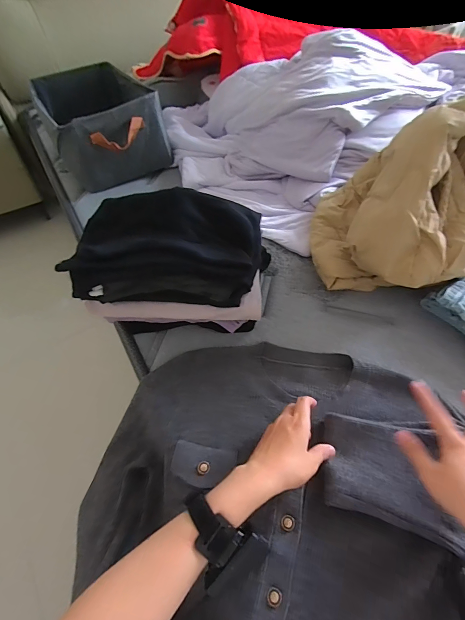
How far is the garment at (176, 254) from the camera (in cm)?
53.7
